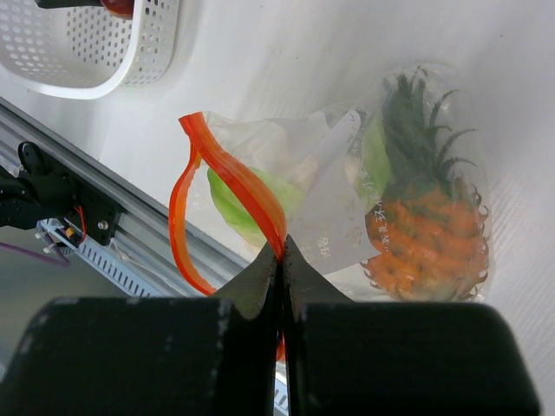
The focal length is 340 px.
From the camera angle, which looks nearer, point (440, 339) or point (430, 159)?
point (440, 339)

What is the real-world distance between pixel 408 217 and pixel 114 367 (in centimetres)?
31.3

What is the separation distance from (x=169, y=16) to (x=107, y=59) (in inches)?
4.33

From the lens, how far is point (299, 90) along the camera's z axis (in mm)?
343

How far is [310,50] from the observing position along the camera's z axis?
1.093 ft

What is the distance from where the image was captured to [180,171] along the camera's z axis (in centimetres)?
41.0

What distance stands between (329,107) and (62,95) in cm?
27.3

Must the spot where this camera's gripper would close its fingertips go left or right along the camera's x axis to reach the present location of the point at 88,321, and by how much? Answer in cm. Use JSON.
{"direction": "left", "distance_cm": 1.8}

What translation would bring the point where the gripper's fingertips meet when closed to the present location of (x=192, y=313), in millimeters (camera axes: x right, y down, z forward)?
(-8, -5, -117)

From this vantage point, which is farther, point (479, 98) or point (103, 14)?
point (103, 14)

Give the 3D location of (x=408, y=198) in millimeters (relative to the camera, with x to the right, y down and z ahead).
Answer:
(115, 2, 315)

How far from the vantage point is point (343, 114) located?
13.01 inches

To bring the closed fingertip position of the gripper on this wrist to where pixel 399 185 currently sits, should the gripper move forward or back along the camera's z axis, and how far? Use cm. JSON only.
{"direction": "forward", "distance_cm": 16.8}

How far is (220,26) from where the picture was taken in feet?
1.181

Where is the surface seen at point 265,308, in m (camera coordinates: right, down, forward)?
(-0.004, 0.025, 0.074)

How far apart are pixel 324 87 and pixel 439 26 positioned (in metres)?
0.110

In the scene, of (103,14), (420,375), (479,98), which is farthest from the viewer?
(103,14)

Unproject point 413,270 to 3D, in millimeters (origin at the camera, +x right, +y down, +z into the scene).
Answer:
(123, 72, 320)

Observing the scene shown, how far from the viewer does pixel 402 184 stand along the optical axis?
317mm

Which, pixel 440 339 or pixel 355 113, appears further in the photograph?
pixel 355 113

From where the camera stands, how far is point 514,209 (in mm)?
297

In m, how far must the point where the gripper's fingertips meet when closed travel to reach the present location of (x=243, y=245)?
0.268

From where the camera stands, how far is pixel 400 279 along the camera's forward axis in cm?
32.6

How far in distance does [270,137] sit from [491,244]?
9.27 inches

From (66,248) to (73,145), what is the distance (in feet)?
0.495

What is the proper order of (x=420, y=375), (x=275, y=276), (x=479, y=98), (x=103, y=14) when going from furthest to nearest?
(x=103, y=14) > (x=479, y=98) > (x=275, y=276) > (x=420, y=375)

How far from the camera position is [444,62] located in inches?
11.65
